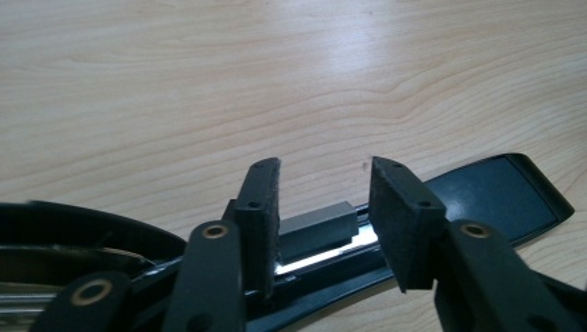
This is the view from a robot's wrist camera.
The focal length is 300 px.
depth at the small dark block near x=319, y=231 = 4.3 inches
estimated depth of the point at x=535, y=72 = 9.5 inches
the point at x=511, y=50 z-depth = 10.0 inches
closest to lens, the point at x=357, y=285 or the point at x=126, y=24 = The point at x=357, y=285
